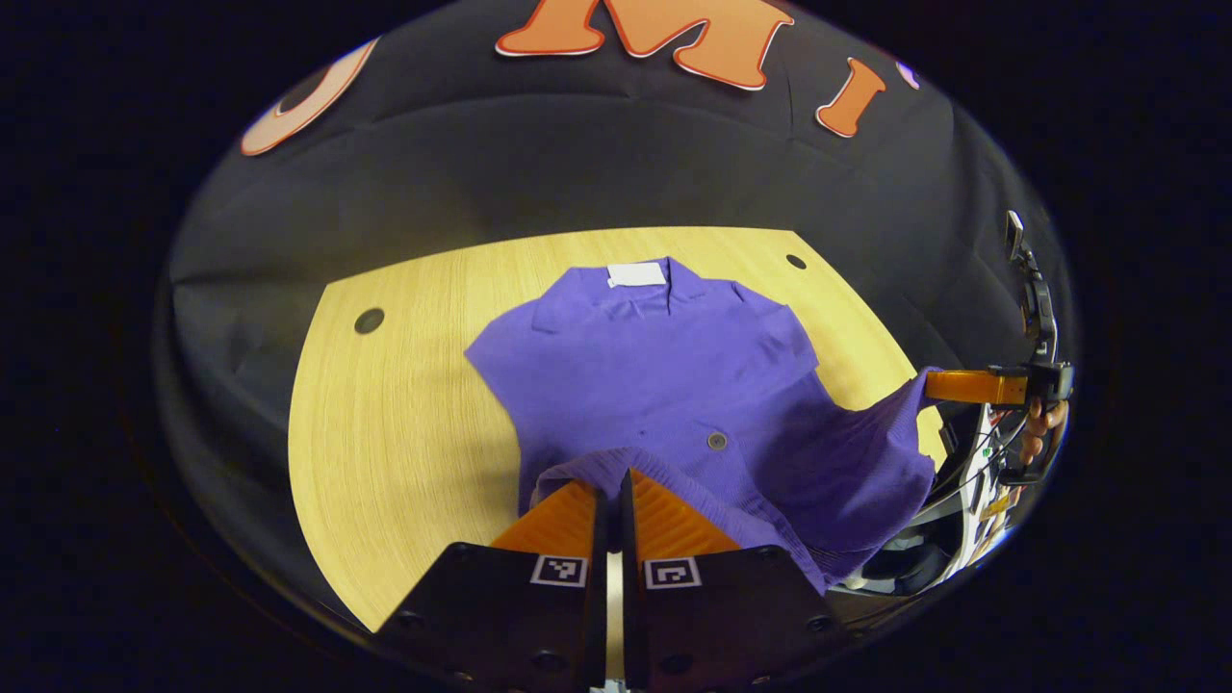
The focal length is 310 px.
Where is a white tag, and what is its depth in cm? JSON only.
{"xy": [636, 274], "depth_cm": 49.6}
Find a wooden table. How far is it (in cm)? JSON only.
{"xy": [404, 404], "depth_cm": 33.8}
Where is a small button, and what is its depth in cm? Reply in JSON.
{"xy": [716, 441], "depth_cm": 35.0}
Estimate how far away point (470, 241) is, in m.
0.48
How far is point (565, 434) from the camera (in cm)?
34.3
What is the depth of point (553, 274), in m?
0.49
